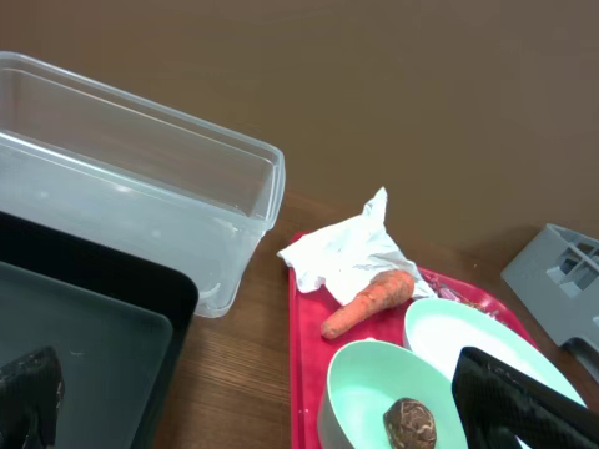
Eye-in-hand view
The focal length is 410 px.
(1) The pale mint bowl at pixel (x=378, y=373) and the red tray at pixel (x=312, y=306), which one is more close to the robot fingers?
Solution: the pale mint bowl
